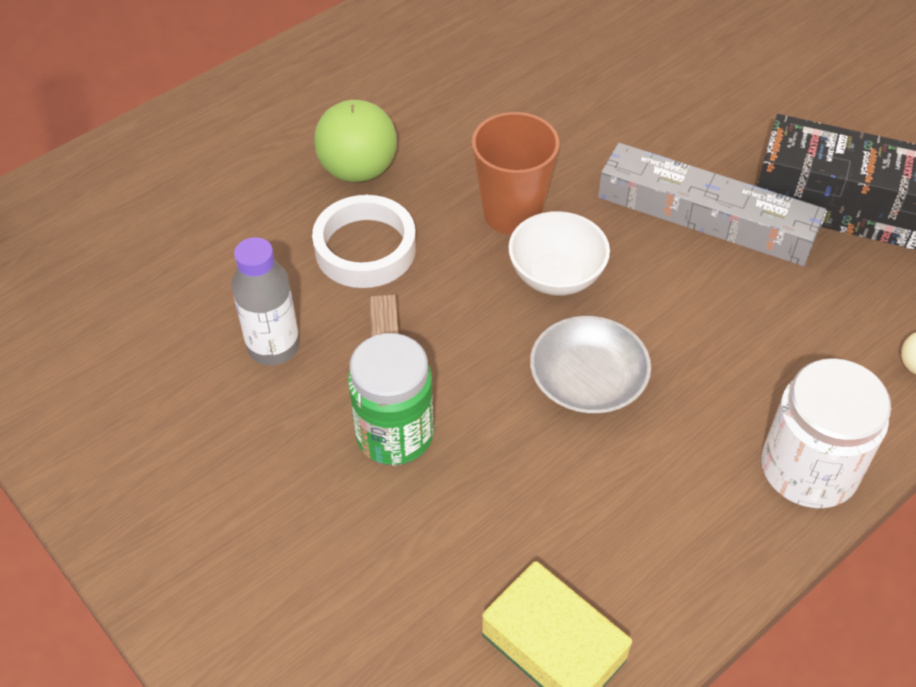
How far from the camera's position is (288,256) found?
1.111m

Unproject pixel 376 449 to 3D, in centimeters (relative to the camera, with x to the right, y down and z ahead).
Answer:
(-6.6, 8.6, 95.1)

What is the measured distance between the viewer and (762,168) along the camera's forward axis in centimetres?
109.7

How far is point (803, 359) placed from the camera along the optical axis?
1036 mm

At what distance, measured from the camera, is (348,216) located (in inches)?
44.44

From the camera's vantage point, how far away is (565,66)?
4.177 ft

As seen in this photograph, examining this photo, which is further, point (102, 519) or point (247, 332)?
point (247, 332)

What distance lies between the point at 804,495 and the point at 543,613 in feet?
0.777

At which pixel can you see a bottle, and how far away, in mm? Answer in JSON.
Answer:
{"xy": [264, 304], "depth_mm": 967}

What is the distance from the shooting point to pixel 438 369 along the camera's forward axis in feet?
3.382

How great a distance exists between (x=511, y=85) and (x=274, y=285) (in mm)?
424

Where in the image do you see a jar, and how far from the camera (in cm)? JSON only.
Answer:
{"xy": [391, 398], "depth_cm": 89.3}

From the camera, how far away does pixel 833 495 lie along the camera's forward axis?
3.035 feet

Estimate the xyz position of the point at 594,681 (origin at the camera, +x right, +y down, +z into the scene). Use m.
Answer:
(0.095, 0.236, 0.823)

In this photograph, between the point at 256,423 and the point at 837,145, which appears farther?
the point at 837,145

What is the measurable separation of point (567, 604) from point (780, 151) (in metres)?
0.491

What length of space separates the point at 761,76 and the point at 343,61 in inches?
17.70

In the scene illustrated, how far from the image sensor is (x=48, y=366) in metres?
1.034

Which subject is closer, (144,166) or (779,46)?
(144,166)
